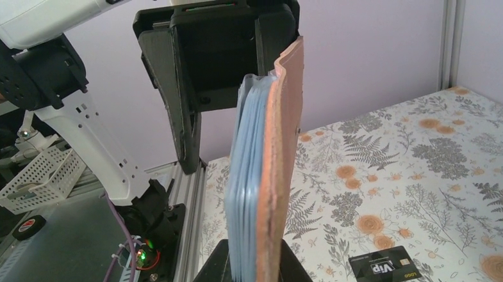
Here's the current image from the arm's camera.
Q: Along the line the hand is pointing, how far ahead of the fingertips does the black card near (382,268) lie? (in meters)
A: 0.226 meters.
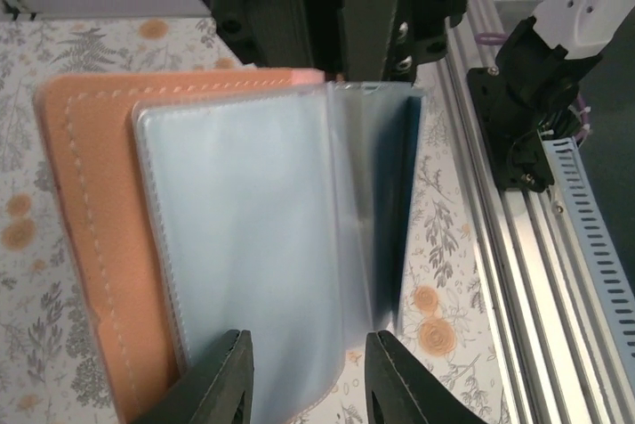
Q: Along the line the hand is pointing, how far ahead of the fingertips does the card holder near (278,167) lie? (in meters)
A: 0.020 meters.
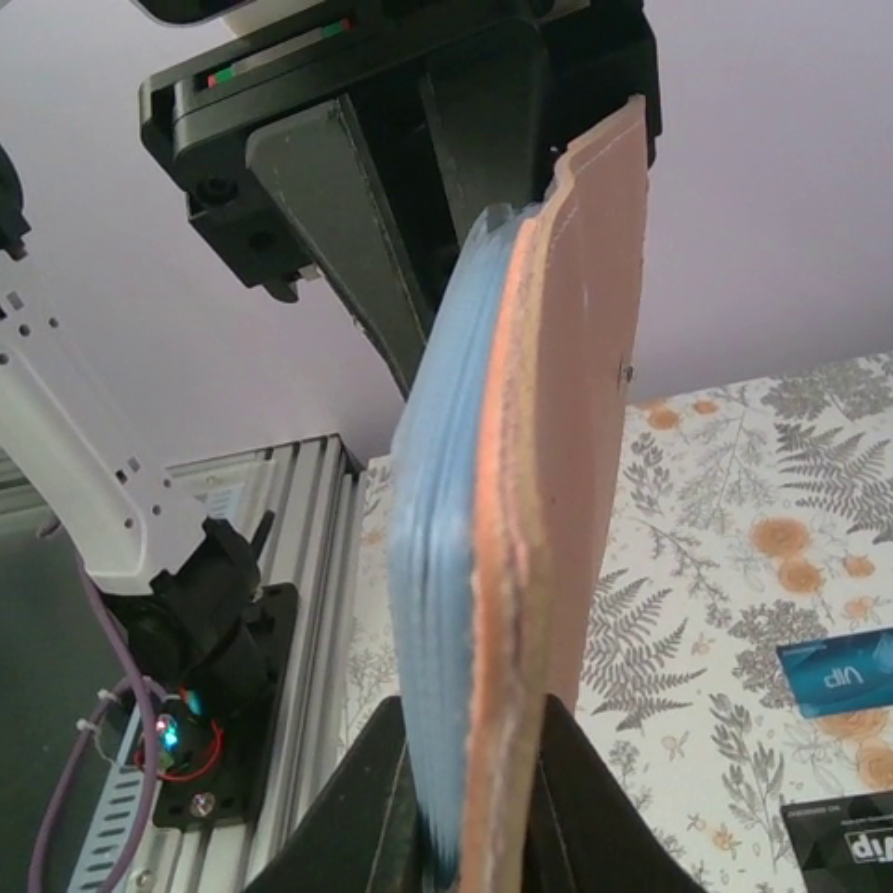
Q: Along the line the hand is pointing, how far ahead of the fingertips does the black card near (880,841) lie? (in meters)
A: 0.216 meters.
